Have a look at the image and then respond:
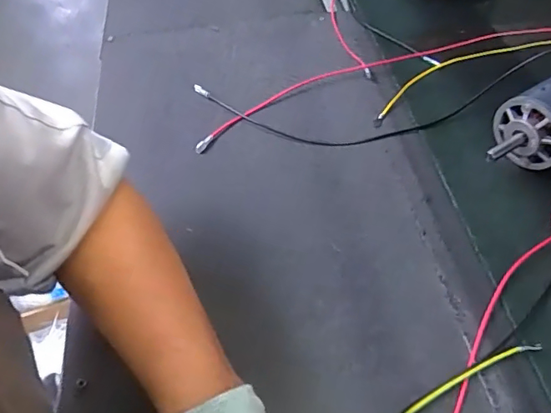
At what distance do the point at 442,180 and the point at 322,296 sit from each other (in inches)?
6.93

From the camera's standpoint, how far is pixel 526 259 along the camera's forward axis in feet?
1.452

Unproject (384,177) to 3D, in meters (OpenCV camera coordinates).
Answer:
(0.109, -0.029, 0.510)

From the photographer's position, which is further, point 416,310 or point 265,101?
point 265,101

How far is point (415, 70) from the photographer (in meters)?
0.599

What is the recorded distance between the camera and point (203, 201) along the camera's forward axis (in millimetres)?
494

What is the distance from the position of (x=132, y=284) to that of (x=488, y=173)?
369 millimetres

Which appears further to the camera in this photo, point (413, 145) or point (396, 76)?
point (396, 76)

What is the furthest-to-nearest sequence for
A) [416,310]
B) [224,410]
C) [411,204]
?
[411,204] → [416,310] → [224,410]

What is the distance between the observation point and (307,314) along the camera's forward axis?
1.381 feet

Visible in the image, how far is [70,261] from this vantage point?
0.332 m

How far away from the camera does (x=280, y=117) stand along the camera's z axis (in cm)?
57.1

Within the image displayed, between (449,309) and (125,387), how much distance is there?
25.6 centimetres

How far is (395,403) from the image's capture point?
37.2 cm

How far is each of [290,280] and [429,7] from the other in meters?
0.496

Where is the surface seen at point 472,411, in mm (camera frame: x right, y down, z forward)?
(138, 144, 370)

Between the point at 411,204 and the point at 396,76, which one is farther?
the point at 396,76

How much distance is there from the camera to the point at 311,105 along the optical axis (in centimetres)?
59.0

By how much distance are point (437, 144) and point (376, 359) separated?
24.8 centimetres

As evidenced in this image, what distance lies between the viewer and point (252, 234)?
1.542 ft

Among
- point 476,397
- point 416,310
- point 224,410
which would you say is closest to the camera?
point 224,410

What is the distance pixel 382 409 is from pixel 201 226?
216 mm

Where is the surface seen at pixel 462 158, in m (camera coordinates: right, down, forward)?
(0.192, -0.050, 0.523)
